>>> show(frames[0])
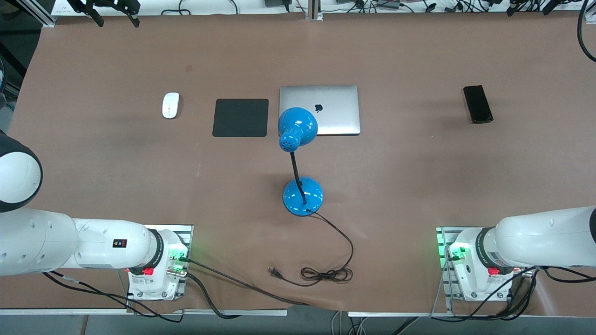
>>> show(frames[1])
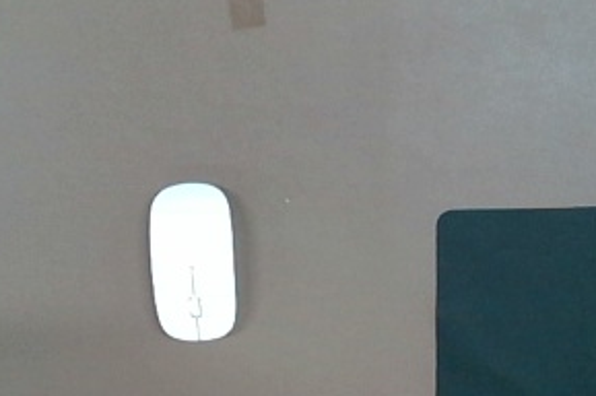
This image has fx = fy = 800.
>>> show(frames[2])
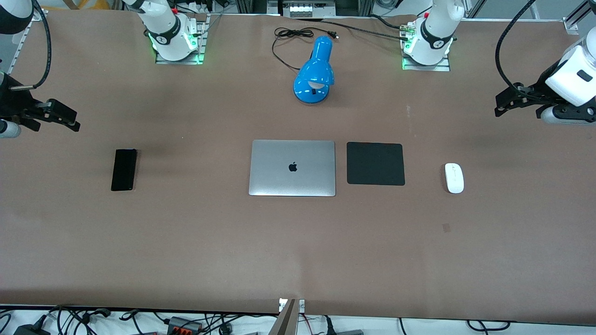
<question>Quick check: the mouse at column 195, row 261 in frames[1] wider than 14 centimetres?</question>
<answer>no</answer>
